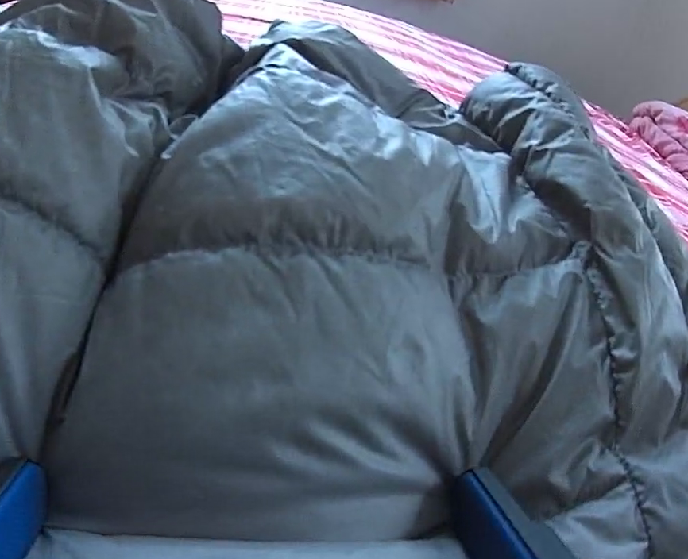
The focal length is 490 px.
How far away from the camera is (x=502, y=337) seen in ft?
0.362

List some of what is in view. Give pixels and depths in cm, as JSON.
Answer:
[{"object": "grey jacket", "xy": [262, 284], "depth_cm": 9.6}]

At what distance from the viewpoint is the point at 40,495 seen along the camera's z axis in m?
0.076

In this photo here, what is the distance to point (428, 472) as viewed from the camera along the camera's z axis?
3.84 inches

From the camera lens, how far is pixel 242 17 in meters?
0.593

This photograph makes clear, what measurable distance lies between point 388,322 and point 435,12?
2.121 meters

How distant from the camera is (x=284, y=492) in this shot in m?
0.084

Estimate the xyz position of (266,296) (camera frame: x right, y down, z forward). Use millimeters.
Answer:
(-15, 3, 96)

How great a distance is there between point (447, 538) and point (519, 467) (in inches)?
0.94

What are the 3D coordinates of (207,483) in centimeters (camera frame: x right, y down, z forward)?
(-2.4, 3.8, 8.2)

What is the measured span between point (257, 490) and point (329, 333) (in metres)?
0.033

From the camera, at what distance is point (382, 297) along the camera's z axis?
0.104 m

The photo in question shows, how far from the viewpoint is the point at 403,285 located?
4.26 inches

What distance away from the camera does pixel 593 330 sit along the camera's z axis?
0.115 m

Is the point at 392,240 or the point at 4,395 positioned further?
the point at 392,240

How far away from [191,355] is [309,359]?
0.074ft

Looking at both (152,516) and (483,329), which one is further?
(483,329)
